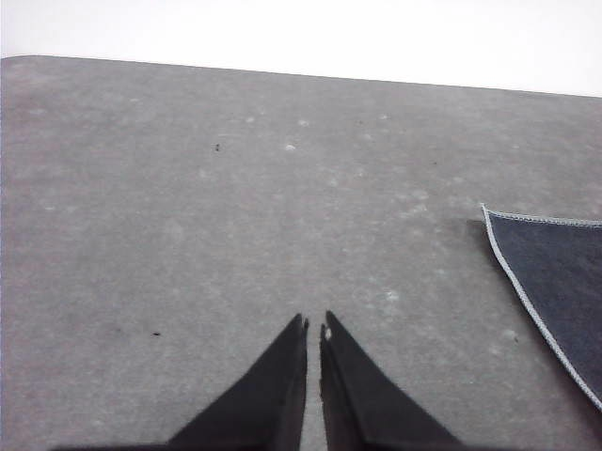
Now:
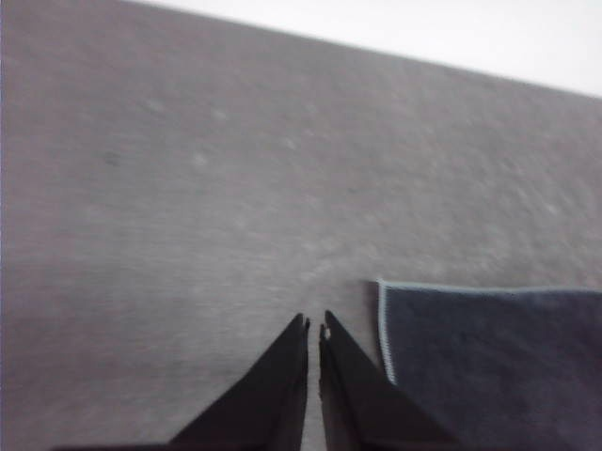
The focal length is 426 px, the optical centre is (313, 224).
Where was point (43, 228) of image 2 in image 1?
[165, 185]
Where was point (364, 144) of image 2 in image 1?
[439, 135]
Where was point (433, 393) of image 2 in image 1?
[570, 301]
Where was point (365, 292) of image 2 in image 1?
[468, 226]
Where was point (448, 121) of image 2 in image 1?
[519, 121]
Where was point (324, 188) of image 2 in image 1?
[408, 161]
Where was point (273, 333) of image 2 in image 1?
[378, 251]
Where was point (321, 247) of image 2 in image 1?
[413, 197]
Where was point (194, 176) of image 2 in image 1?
[287, 156]
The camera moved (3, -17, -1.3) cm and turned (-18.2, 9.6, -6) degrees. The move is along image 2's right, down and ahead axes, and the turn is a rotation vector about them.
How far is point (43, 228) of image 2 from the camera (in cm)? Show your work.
Same point in image 1: (165, 185)
Lens distortion: small
Without the rotation = (165, 185) rotated by (18.2, -9.6, 6) degrees = (73, 7)
Shift in y = 7 - 228 = -221 px
Pixels from centre = 7 - 224 = -217 px
Depth = (focal length * move down - pixels from centre * move ahead) / shift = (426 * (-17) - (-217) * (-1.3)) / (-221) = (-7242 - 282.1) / (-221) = -7524.1 / (-221) = 34.0 cm
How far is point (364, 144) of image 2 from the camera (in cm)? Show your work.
Same point in image 1: (439, 135)
Lens distortion: small
Without the rotation = (439, 135) rotated by (18.2, -9.6, 6) degrees = (391, -3)
Shift in y = -3 - 144 = -147 px
Pixels from centre = -3 - 224 = -227 px
Depth = (focal length * move down - pixels from centre * move ahead) / shift = (426 * (-17) - (-227) * (-1.3)) / (-147) = (-7242 - 295.1) / (-147) = -7537.1 / (-147) = 51.3 cm
